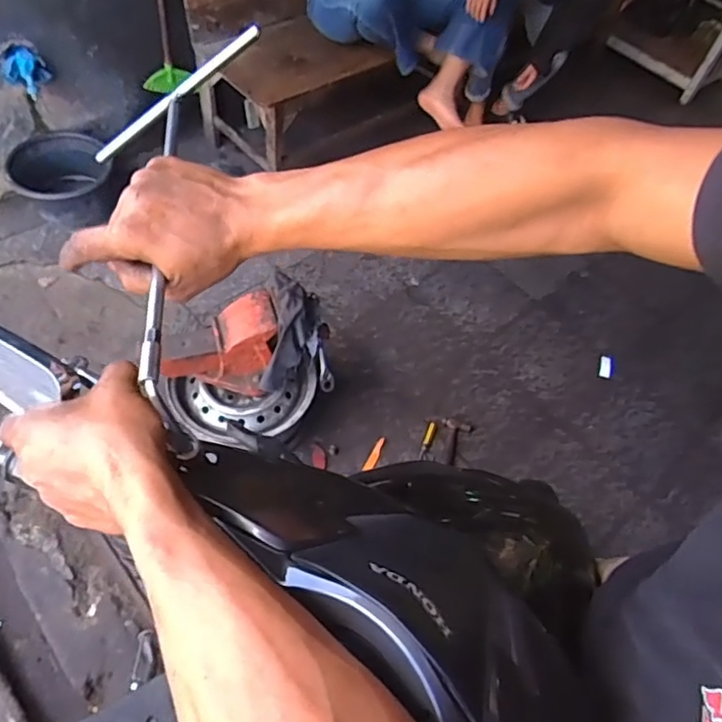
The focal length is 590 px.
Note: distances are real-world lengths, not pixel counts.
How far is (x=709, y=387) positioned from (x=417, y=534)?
61.98 inches

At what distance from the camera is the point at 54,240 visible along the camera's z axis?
1.729 meters

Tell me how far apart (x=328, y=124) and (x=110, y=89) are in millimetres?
650

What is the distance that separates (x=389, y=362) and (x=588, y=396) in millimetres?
569

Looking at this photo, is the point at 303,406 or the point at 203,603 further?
the point at 303,406

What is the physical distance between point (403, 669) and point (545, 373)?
1438 mm

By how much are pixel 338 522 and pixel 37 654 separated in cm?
116.6

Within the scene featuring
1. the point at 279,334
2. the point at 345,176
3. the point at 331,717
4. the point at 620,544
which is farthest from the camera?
the point at 620,544

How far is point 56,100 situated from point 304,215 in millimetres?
1649

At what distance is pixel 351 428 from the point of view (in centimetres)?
149.9

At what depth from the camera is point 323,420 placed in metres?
1.488

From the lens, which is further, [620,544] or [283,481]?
[620,544]

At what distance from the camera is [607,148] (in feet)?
1.115

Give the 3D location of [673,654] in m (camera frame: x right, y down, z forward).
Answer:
(0.165, 0.155, 0.310)

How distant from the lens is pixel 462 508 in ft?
2.188

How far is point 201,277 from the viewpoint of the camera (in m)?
0.413

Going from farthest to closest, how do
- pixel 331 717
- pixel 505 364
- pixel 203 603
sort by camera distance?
1. pixel 505 364
2. pixel 203 603
3. pixel 331 717

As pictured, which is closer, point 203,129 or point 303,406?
point 303,406

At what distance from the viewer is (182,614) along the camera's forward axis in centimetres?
29.8

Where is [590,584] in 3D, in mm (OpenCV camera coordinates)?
(263, 256, 673)

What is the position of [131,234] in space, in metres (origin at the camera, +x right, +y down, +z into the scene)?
(-0.150, -0.082, 0.383)

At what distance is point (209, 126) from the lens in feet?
6.368

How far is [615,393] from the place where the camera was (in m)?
1.673
